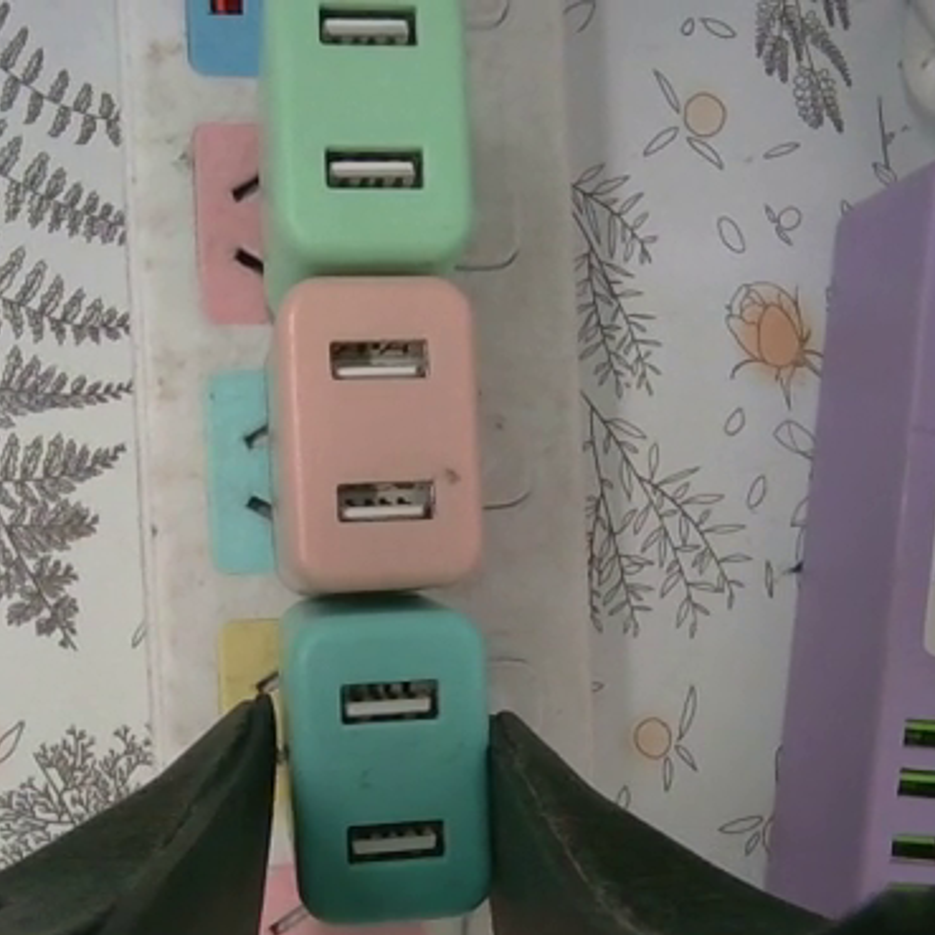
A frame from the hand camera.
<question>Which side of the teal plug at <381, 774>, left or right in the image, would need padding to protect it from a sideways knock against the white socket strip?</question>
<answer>Right.</answer>
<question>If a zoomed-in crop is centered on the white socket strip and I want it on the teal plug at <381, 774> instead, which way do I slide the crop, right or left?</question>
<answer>Left.</answer>
